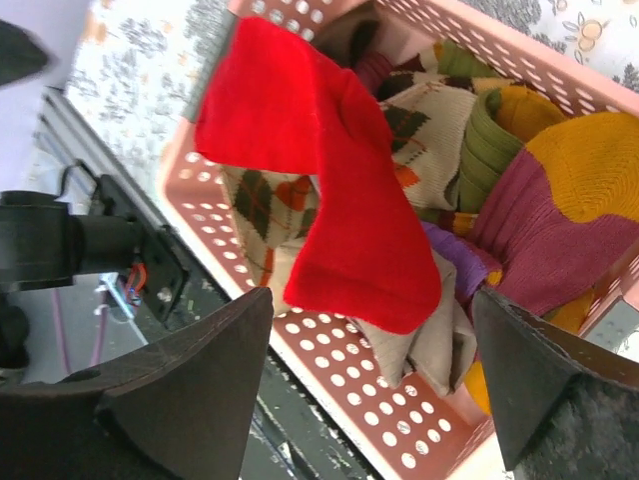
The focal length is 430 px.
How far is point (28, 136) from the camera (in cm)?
62.4
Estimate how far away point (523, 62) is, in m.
0.197
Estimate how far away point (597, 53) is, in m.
0.243
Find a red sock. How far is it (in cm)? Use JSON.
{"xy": [292, 119], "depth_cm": 23.5}
